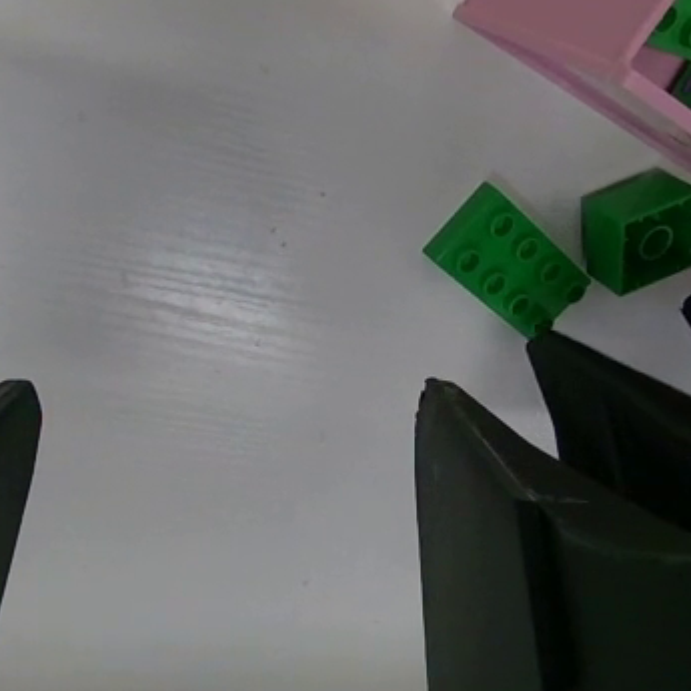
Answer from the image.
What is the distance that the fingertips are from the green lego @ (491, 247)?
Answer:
About 0.156 metres.
